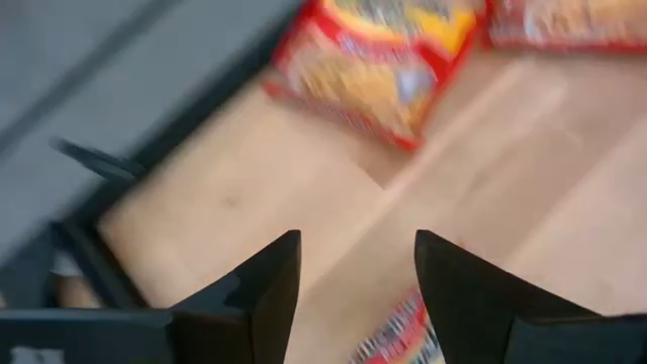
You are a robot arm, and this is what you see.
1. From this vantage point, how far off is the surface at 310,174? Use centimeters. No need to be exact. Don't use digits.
Twenty-six centimetres
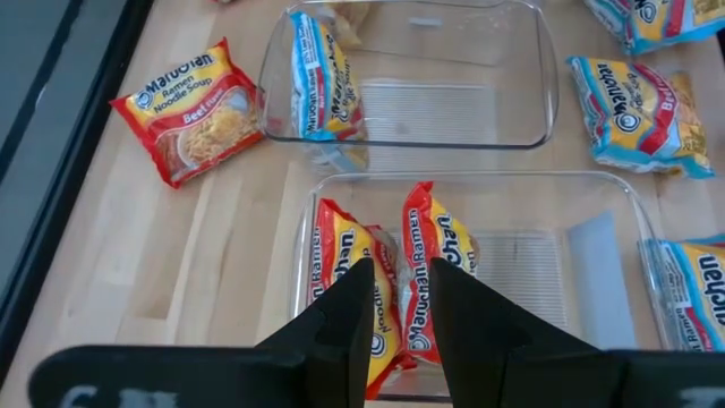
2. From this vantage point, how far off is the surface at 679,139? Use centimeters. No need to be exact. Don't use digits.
Thirty-two centimetres
